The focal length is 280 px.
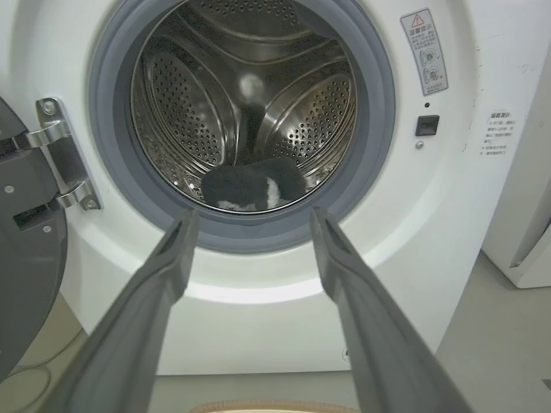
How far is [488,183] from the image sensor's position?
0.33 m

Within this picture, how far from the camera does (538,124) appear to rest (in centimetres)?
58.2

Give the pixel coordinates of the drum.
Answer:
(182, 114)

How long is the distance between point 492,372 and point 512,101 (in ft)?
1.74

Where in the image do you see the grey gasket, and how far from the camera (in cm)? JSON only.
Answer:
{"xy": [383, 144], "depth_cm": 32.2}

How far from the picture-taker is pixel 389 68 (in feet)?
0.92

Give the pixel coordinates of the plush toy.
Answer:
[251, 183]

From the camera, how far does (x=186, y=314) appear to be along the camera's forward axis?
1.448ft

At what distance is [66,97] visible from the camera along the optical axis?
286 millimetres

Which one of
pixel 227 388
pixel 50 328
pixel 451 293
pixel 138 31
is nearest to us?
pixel 138 31

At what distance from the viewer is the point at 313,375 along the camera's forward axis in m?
0.56

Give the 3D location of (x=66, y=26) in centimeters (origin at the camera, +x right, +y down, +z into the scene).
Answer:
(-20.4, -17.6, 25.1)

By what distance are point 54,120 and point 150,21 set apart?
155 millimetres

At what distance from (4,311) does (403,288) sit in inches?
19.76

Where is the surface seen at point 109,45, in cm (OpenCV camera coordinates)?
(-16.3, -15.9, 26.0)

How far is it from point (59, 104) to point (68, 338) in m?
0.63

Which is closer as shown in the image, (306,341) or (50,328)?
(306,341)

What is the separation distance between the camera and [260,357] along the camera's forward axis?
1.673ft

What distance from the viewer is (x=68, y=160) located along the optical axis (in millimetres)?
317

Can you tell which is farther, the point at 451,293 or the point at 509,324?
the point at 509,324
